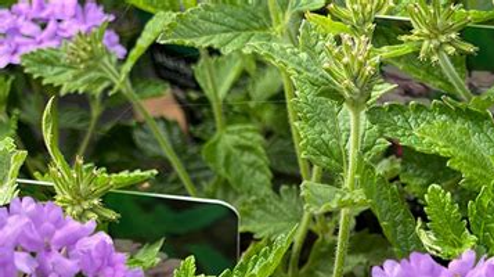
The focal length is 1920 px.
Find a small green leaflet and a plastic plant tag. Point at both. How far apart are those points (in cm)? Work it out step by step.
Small green leaflet: pixel (449, 136), depth ≈ 41.2 cm
Plastic plant tag: pixel (172, 225), depth ≈ 43.2 cm
Offset across the image ≈ 6.4 cm
Depth offset = 43.2 - 41.2 = 2.0 cm
Distance = √(offset across the image² + depth offset²) = √(6.4² + 2.0²) = 6.7 cm
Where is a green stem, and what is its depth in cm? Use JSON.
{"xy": [346, 211], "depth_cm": 41.9}
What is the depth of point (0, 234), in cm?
36.1
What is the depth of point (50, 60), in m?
0.549
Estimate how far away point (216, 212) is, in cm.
42.1
